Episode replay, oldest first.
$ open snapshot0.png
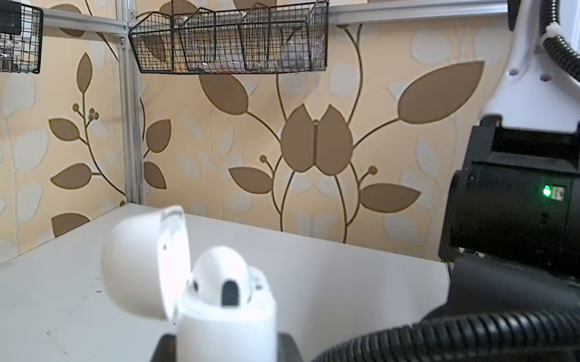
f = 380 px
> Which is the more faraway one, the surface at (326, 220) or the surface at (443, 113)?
the surface at (326, 220)
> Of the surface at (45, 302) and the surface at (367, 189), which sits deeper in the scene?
the surface at (367, 189)
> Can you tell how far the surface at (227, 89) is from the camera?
0.827 metres
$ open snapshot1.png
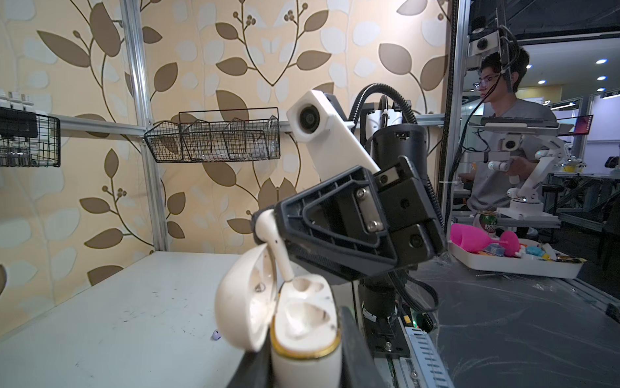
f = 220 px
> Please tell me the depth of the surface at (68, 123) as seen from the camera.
0.556 metres
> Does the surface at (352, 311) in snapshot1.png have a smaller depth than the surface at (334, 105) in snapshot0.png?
yes
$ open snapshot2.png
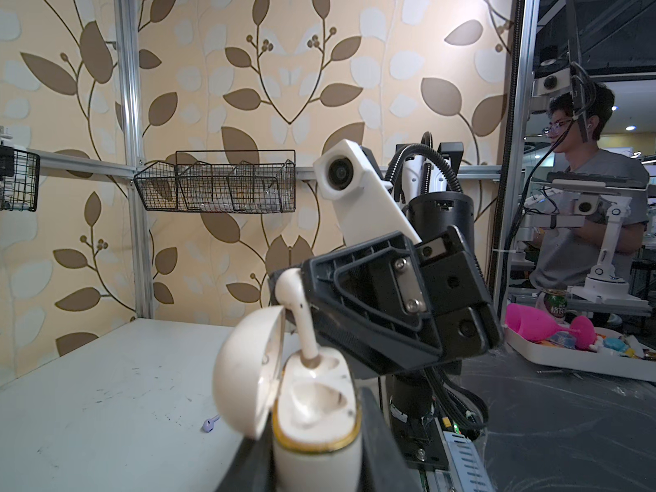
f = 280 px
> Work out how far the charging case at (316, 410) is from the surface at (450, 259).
0.115 metres
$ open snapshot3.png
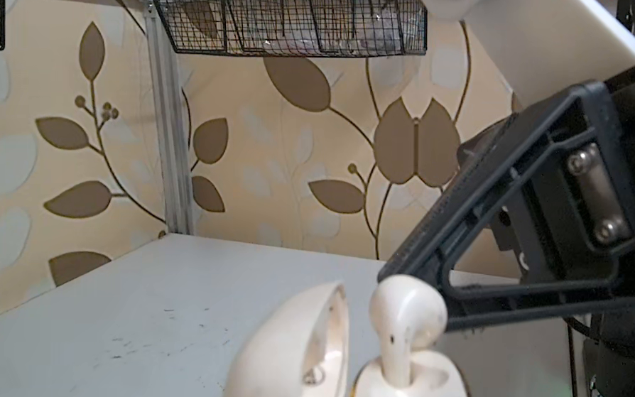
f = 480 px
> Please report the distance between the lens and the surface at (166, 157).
0.971 metres
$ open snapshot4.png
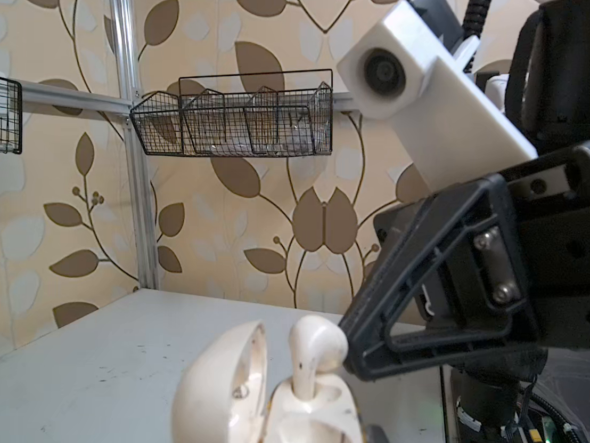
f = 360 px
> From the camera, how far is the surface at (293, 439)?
0.070 metres
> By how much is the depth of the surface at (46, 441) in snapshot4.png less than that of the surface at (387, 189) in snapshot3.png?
0.389 metres
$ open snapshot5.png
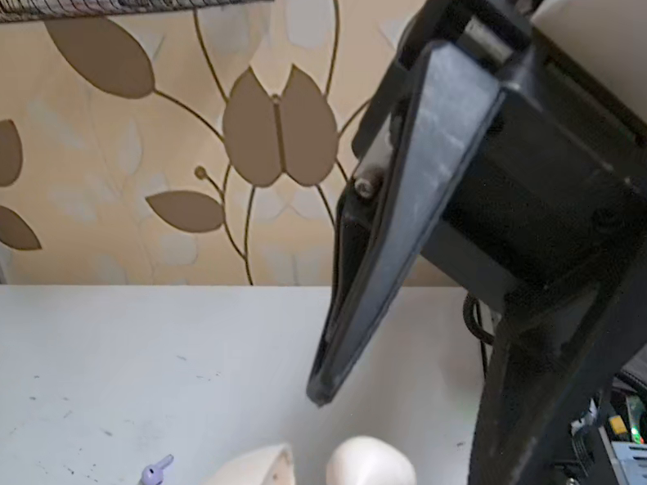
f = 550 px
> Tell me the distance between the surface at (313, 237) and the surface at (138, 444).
0.379 metres
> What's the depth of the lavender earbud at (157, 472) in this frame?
0.426 metres
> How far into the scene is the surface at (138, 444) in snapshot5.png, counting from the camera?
0.465 metres
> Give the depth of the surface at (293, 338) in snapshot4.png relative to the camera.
0.098 metres
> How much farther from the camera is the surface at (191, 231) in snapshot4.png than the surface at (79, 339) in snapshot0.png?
0.468 metres
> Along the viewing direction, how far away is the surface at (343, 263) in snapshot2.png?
0.126 metres
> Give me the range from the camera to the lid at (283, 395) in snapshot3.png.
0.068 metres
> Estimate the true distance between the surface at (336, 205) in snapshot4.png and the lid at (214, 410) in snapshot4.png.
0.724 metres
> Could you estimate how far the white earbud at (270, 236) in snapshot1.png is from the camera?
0.101 metres
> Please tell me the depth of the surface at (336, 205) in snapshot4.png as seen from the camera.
0.776 metres
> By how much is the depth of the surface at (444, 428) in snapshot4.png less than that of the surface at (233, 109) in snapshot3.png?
0.504 metres
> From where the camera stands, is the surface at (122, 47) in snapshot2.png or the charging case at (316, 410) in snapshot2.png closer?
the charging case at (316, 410) in snapshot2.png
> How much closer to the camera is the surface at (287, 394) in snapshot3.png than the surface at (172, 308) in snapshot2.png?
0.808 metres
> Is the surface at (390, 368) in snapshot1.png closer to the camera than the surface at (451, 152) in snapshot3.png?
yes
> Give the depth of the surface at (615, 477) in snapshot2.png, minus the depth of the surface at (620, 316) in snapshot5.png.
0.243 metres
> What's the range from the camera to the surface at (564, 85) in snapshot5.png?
0.141 metres
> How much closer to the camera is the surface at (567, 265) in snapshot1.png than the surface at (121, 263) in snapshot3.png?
0.288 metres
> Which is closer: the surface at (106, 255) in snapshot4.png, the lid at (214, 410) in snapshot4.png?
the lid at (214, 410) in snapshot4.png
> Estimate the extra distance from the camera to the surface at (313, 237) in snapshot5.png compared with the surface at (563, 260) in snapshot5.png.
0.609 metres
